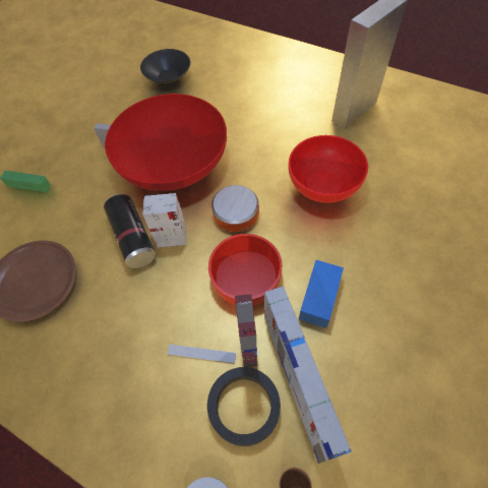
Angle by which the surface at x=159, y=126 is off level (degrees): 38
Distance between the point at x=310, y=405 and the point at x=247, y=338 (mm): 109
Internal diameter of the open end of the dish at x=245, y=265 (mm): 110
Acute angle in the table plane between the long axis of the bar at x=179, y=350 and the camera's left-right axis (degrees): 8
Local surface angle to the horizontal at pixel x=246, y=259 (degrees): 0
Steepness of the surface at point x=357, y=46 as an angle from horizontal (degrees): 90
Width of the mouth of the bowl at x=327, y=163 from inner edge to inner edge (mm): 134
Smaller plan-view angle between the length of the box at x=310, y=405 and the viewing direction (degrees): 14
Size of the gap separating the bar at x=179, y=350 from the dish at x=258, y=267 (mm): 74
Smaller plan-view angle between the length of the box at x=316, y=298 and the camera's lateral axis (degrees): 70
